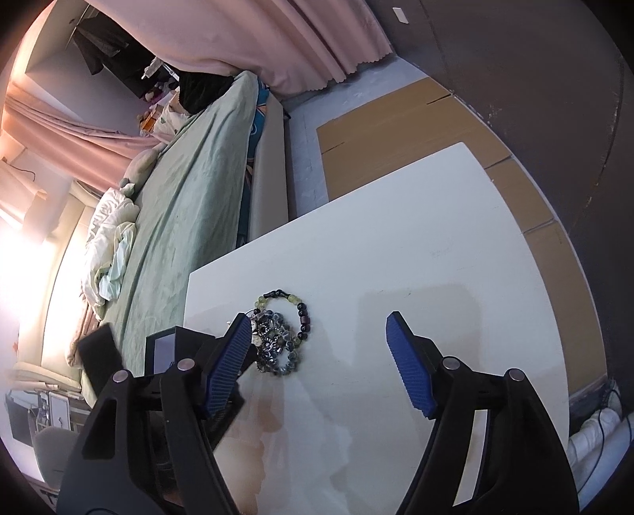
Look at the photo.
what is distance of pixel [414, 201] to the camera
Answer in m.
Roughly 0.213 m
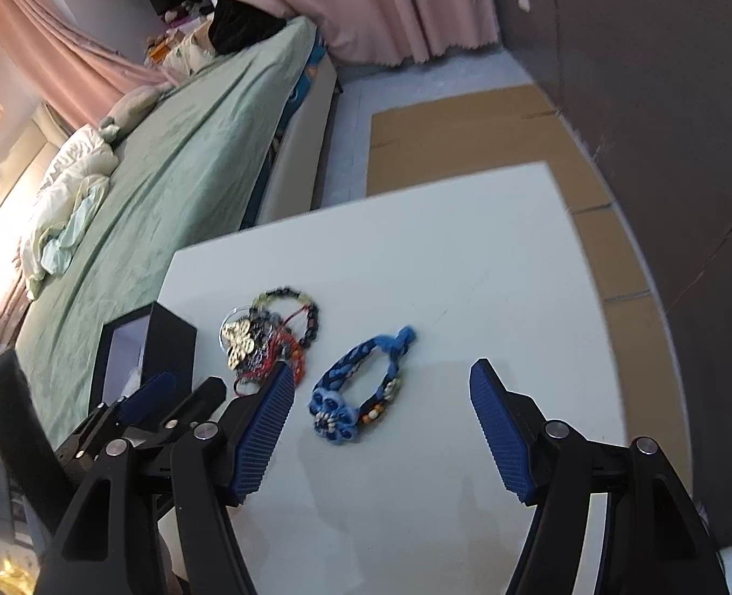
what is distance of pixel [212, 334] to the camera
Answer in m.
Roughly 0.300 m
